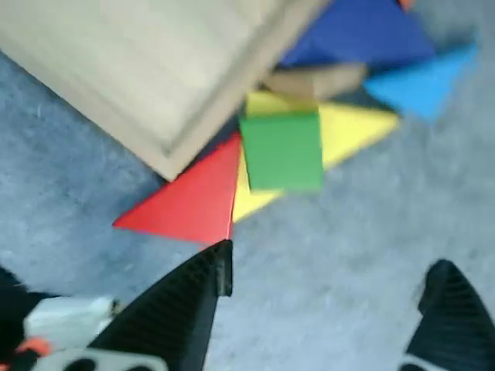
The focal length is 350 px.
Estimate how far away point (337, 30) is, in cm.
13.9
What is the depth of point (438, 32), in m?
0.145
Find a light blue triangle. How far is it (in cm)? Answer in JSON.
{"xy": [421, 80], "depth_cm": 14.6}
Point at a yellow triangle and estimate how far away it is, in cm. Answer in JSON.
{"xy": [347, 132], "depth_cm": 16.2}
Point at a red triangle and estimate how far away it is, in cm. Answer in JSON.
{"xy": [190, 201], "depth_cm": 18.4}
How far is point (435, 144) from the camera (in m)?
0.167
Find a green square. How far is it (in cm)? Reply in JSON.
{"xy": [281, 151], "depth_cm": 15.7}
